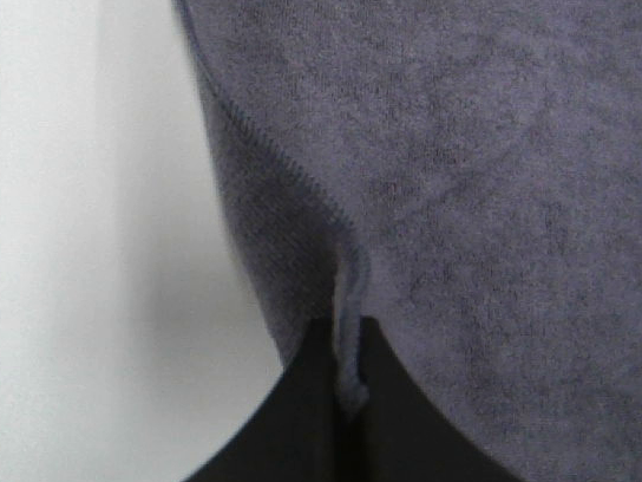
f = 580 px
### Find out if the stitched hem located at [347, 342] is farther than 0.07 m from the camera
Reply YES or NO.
YES

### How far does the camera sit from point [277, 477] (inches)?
3 in

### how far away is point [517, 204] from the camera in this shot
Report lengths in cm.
23 cm

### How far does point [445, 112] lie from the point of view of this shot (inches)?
9 in

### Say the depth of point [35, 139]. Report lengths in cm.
18 cm

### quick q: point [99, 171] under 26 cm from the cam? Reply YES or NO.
YES

